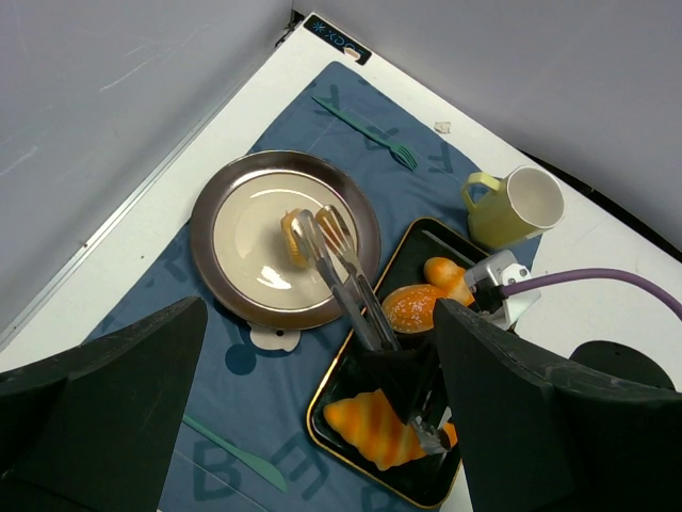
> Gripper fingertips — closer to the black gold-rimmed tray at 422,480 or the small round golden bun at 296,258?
The small round golden bun.
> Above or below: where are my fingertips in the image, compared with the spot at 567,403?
Above.
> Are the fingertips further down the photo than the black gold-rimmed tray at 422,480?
No.
